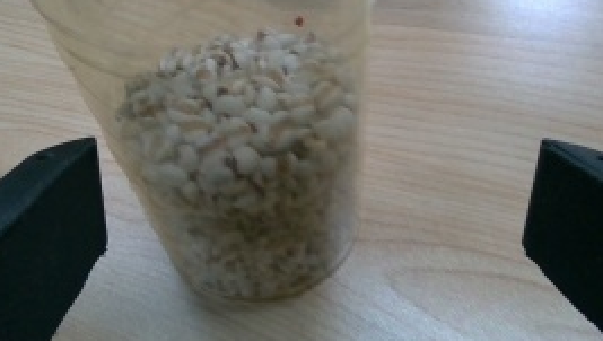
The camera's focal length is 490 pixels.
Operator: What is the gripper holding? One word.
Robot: Nothing
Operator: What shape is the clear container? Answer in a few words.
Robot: Roughly cylindrical, narrowing towards the base
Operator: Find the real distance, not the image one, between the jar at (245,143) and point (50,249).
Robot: Around 4.2 cm.
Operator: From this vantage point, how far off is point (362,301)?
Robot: About 14.2 cm.
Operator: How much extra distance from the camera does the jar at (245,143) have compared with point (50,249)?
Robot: The jar at (245,143) sits 2.7 cm further back.
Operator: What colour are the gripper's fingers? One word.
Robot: Black
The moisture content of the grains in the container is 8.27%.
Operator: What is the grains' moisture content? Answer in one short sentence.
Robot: The grains' moisture content is 8.27%.
